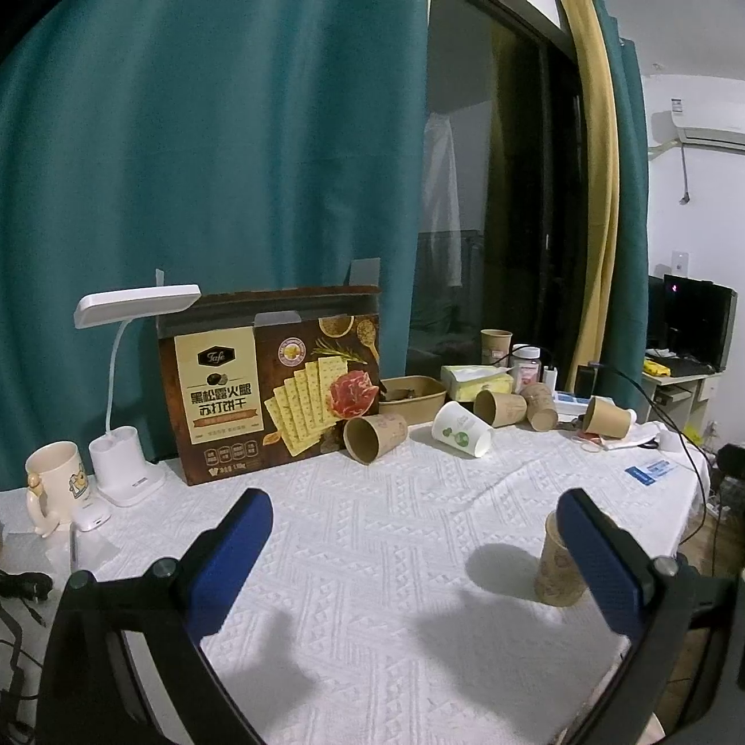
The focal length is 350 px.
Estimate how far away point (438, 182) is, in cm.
143.1
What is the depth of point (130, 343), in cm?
41.7
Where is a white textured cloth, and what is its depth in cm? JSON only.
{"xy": [387, 616], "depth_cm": 27.1}
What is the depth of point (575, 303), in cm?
112.6
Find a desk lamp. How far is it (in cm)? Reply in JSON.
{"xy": [125, 479], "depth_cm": 36.7}
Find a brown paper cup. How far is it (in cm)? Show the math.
Pixel: (374, 435)
Edge pixels: (347, 449), (400, 415)
Apparent size = √((400 − 347)² + (449 − 415)²) = 63 px
Actual size ≈ 10.1 cm
Depth = focal length × actual size / apparent size = 350 × 10.1 / 63 = 56.1 cm
